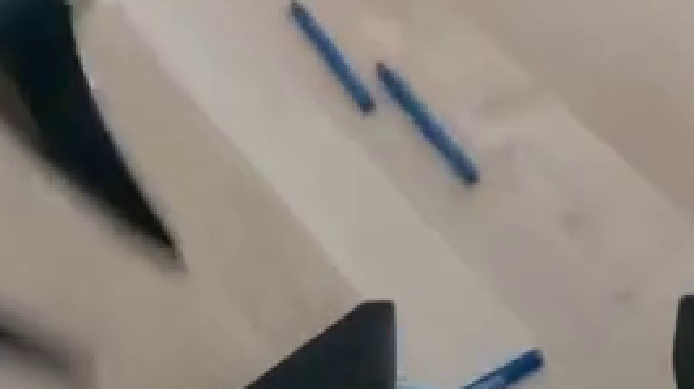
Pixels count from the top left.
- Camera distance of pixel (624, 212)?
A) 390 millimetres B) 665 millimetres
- A
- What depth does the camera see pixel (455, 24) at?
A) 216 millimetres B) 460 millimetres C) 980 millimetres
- B
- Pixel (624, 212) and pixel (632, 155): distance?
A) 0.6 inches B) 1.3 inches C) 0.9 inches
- B
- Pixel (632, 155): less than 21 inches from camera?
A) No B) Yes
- B
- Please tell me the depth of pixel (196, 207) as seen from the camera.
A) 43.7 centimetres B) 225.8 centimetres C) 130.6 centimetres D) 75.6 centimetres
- A
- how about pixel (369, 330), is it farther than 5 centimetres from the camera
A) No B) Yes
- B
